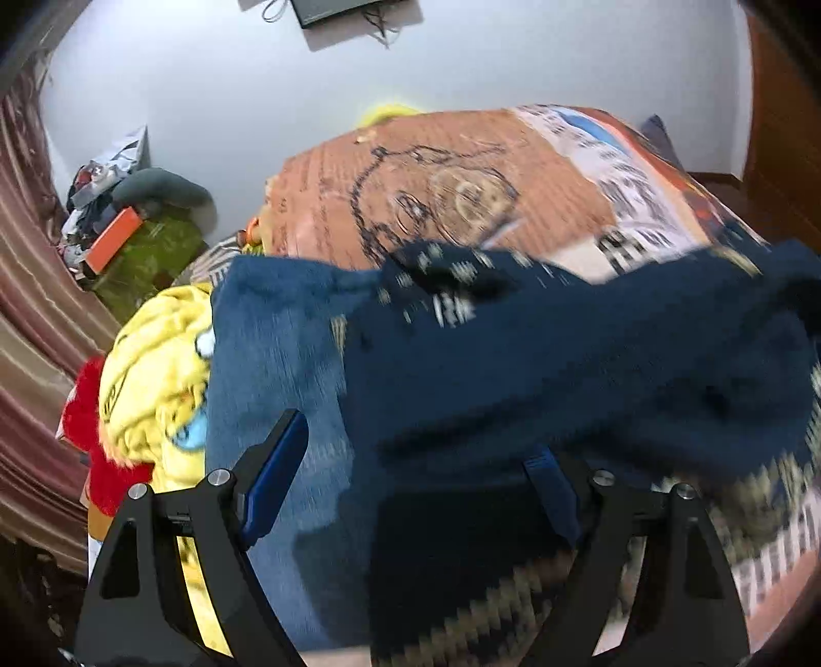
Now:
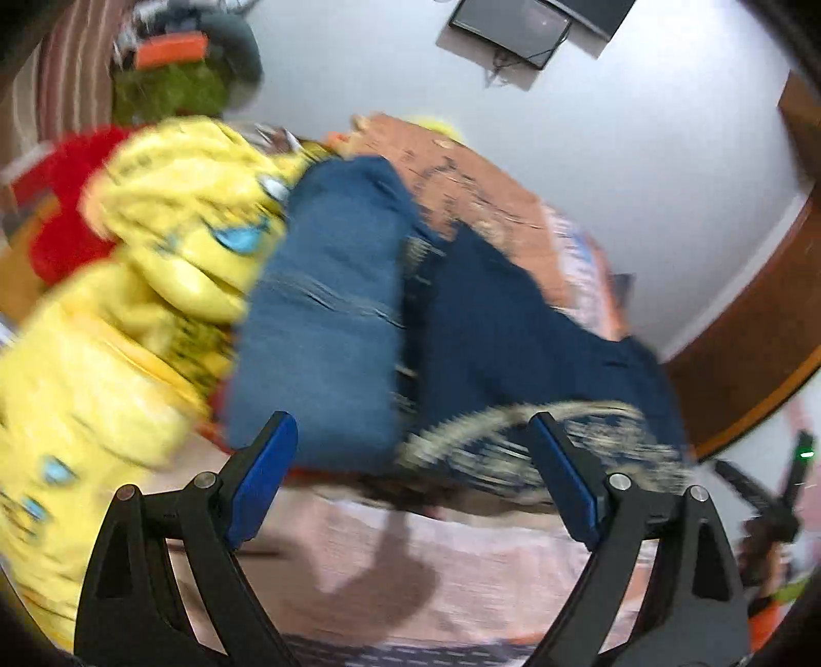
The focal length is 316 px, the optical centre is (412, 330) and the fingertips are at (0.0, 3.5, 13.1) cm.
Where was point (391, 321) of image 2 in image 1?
[343, 450]
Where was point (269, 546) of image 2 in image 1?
out of view
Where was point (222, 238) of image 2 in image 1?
[181, 442]
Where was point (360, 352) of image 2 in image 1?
[321, 524]
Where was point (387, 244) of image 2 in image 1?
[300, 355]
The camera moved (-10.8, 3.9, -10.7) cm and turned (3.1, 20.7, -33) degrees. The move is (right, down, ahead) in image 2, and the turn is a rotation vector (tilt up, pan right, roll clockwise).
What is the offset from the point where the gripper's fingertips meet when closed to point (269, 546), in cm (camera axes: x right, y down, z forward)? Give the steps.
Same point in image 1: out of view, so can't triangulate
Depth ≈ 15.1 cm
Right of the camera ≈ -9.2 cm
Down from the camera ≈ 13.8 cm
Offset = (right, down, depth) − fingertips = (-9.2, 13.8, 15.1) − (0.0, 3.5, 13.1) = (-9.2, 10.3, 2.0) cm
Between the fingers? no
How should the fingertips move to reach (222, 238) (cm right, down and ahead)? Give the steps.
Same point in image 1: (181, 442)
Lens distortion: too large to triangulate
Depth ≈ 21.7 cm
Right of the camera ≈ -15.5 cm
Down from the camera ≈ -7.5 cm
Offset = (right, down, depth) − fingertips = (-15.5, -7.5, 21.7) − (0.0, 3.5, 13.1) = (-15.5, -11.0, 8.6) cm
Between the fingers? no
